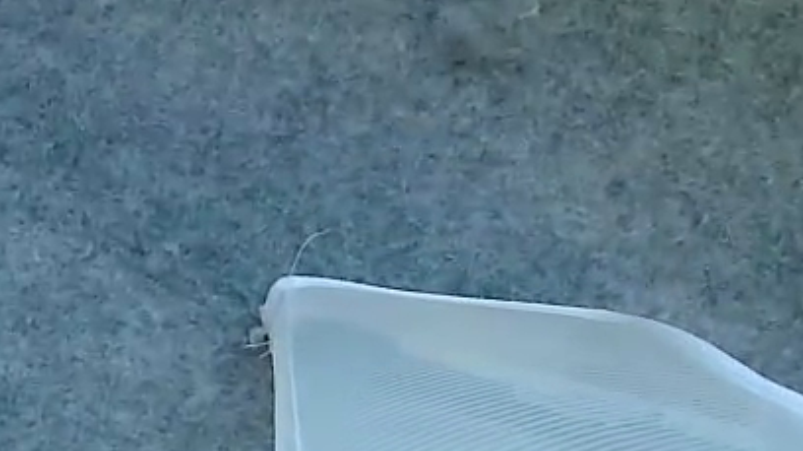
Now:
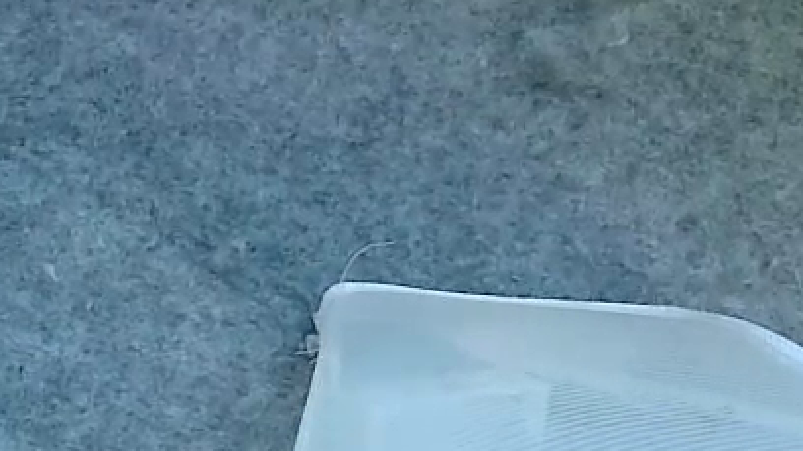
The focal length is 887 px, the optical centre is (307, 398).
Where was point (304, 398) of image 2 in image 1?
[249, 394]
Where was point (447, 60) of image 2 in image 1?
[364, 46]
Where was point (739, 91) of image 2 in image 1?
[656, 52]
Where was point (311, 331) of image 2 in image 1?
[255, 326]
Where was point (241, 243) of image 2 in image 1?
[174, 245]
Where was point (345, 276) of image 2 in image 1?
[286, 270]
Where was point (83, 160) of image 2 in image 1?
[12, 177]
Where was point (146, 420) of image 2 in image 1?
[95, 428]
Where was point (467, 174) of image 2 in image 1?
[393, 158]
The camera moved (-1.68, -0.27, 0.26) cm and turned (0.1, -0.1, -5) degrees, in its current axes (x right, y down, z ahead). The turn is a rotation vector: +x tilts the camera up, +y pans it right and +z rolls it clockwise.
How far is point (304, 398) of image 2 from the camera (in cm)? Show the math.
Match in image 1: (249, 394)
Lens distortion: small
With the camera's turn undone = (249, 394) rotated by (-0.1, 0.1, 5) degrees = (251, 391)
Shift in x = 251 - 304 = -53 px
Pixels from centre = 251 - 307 = -56 px
Depth = (focal length * move right - pixels from centre * move ahead) / shift = (887 * (-1.68) - (-56) * 0.26) / (-53) = (-1490.16 - (-14.56)) / (-53) = -1475.6 / (-53) = 27.8 cm
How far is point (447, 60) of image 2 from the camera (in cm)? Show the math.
Match in image 1: (364, 46)
Lens distortion: small
With the camera's turn undone = (364, 46) rotated by (-0.1, 0.1, 5) degrees = (396, 54)
Shift in x = 396 - 447 = -51 px
Pixels from centre = 396 - 307 = 89 px
Depth = (focal length * move right - pixels from centre * move ahead) / shift = (887 * (-1.68) - 89 * 0.26) / (-51) = (-1490.16 - 23.14) / (-51) = -1513.3 / (-51) = 29.7 cm
